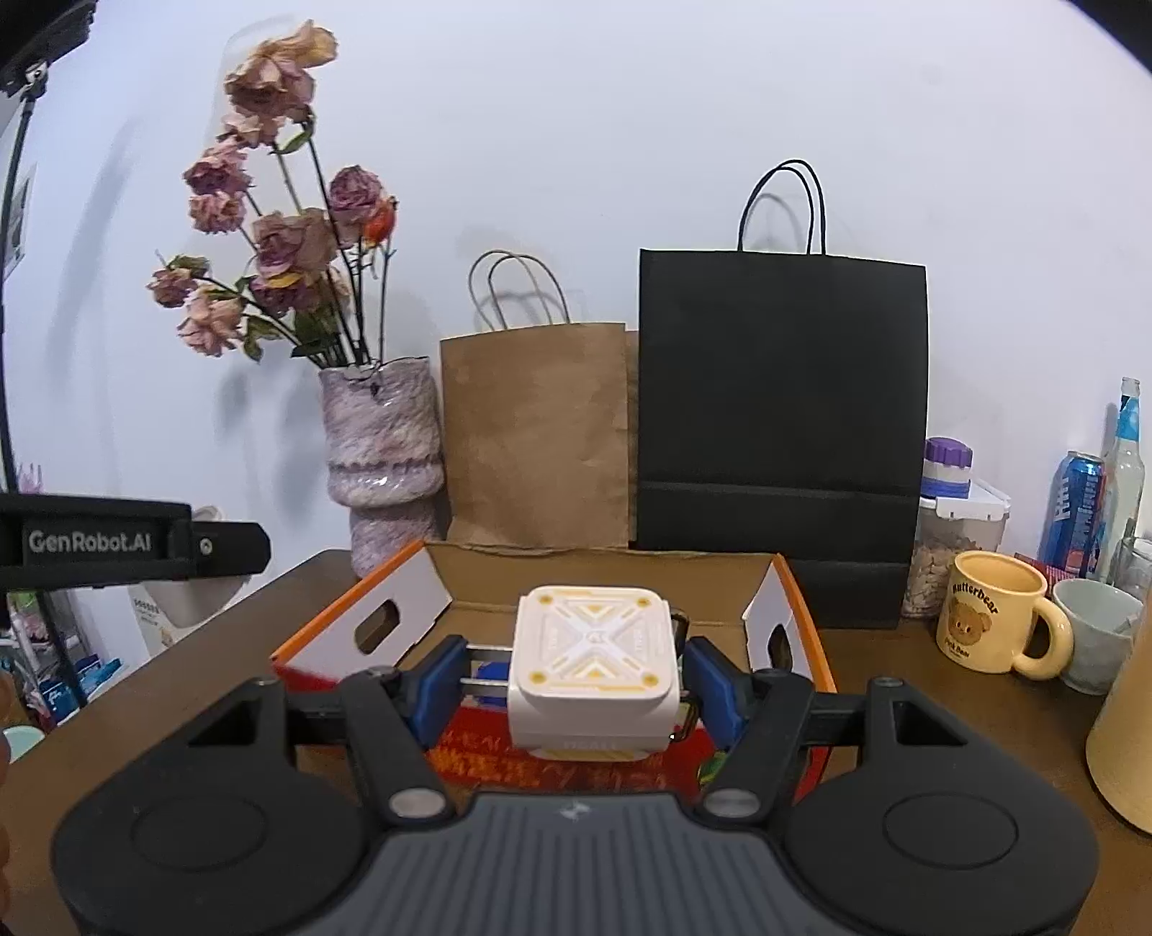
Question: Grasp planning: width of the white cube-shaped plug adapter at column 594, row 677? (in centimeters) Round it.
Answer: About 4 cm, judging by the image.

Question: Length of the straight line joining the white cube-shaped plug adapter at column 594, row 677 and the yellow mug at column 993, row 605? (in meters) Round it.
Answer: They're about 0.39 m apart.

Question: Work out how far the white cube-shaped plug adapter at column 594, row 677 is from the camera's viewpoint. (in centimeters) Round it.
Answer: About 12 cm.

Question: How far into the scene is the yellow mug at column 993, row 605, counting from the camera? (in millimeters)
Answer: Looks like 330 mm.

